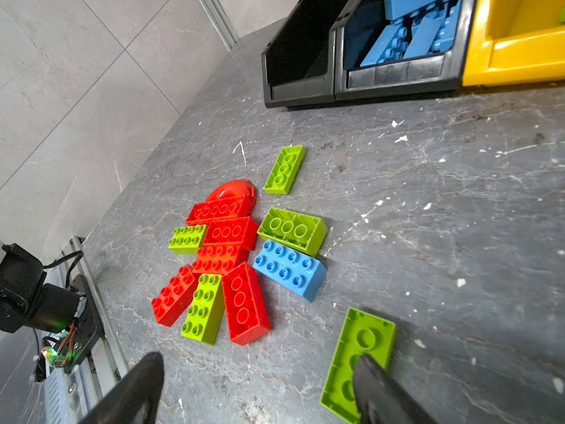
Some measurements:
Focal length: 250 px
Judged from the camera's view, is the sentence 'the lime green lego located at (201,328) is not on the gripper's left' true or false?
(A) false
(B) true
(A) false
If a robot told to pick up whichever of the blue brick located at (297,271) or the lime green lego located at (201,328) is on the left grabbed the wrong one, which did it grab?
(A) the lime green lego
(B) the blue brick
(B) the blue brick
Would a line sliding down from the top of the photo reach the lime green lego located at (201,328) before the lime brick located at (285,170)?
(A) yes
(B) no
(B) no
